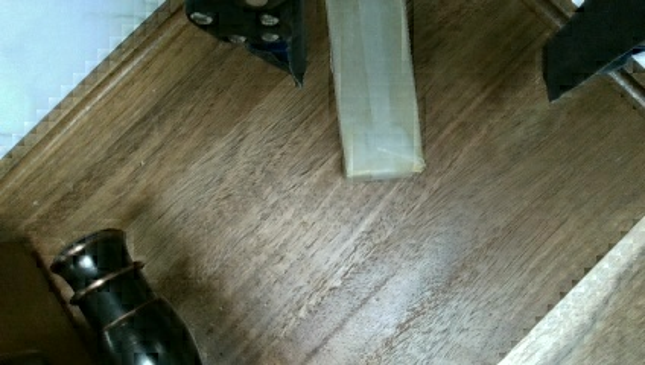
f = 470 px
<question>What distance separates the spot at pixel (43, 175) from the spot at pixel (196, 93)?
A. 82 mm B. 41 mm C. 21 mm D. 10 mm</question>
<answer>A</answer>
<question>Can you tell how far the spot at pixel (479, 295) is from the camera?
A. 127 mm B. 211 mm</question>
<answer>B</answer>
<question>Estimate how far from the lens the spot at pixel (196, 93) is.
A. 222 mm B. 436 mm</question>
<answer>A</answer>
